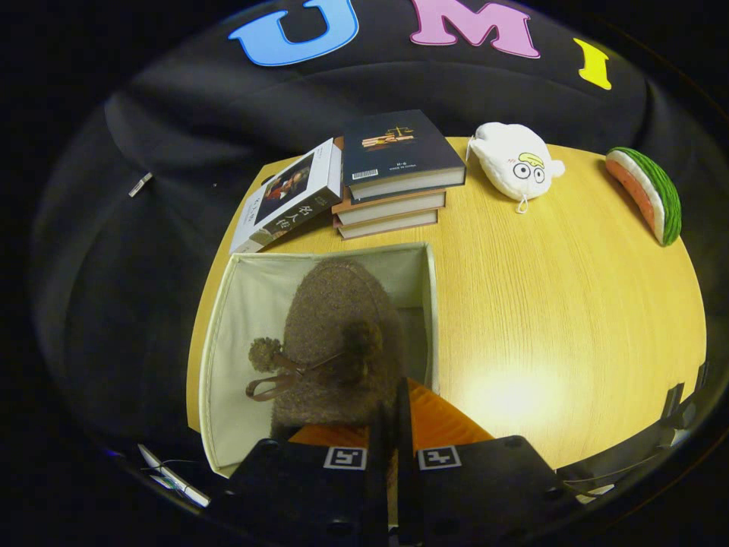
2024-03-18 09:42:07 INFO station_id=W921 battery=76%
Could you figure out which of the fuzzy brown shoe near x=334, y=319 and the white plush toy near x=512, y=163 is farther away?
the white plush toy

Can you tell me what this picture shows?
A gripper reaches toward a fuzzy brown slipper at a pale fabric box on a wooden table, with books and plush toys nearby.

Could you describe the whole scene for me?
A light wooden table holds an open pale fabric box, a stack of books, a white plush toy with a cartoon face and a watermelon-slice plush. A gripper with orange fingers is at a brown fuzzy slipper over the box. Dark cloth hangs behind the table, with colorful letters on it.

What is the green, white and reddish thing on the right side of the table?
A plush watermelon slice

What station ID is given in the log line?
W921

